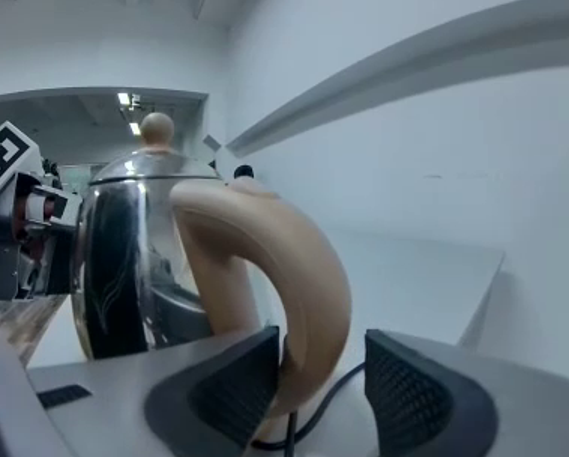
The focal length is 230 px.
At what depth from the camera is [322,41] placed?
91.5cm

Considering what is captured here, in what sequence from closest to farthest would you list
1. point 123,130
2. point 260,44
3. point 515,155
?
point 515,155
point 260,44
point 123,130

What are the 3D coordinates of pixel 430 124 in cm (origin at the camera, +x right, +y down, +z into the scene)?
(53.1, -38.7, 68.1)

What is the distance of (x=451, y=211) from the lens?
0.67 metres

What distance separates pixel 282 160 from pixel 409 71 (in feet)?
3.61

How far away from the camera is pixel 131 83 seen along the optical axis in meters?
1.89

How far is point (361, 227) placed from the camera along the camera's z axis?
3.538 feet

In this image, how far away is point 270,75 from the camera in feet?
4.58

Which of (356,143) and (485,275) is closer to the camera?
(485,275)

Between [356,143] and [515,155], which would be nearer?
[515,155]

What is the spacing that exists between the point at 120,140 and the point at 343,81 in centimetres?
583.2

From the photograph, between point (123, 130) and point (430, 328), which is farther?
point (123, 130)

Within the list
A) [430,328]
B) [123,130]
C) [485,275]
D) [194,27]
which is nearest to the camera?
[430,328]

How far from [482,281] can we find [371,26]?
96.5 centimetres

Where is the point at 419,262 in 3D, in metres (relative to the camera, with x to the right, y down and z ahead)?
(0.352, 0.094, 0.530)

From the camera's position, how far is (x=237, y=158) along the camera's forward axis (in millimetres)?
2479

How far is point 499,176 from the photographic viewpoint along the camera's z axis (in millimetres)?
507

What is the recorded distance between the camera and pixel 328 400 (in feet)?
0.55

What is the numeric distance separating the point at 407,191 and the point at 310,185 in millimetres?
695

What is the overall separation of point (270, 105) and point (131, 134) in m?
5.17

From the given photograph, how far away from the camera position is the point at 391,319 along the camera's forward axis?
28.7 cm

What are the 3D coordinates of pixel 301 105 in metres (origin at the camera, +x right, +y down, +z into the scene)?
(0.088, -0.765, 1.303)

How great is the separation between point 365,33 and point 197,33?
2.40 meters
